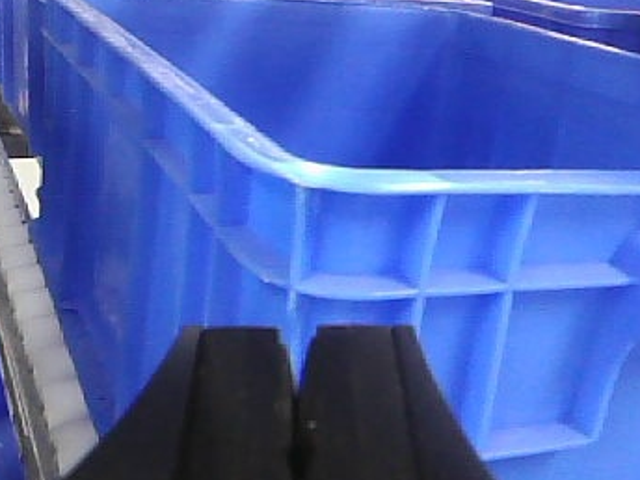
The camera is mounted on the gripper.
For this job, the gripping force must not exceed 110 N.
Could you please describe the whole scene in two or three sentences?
A large blue plastic bin with ribbed sides fills most of the view, with the gripper's two dark jaws in front of it. A strip of white rollers runs along the left side, and the edge of another blue item shows at the top right.
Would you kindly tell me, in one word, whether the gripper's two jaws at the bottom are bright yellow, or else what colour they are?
Black
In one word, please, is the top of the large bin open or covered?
Open
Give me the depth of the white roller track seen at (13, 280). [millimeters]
Somewhere near 519 mm.
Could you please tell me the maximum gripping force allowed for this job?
The maximum gripping force allowed is 110 N.
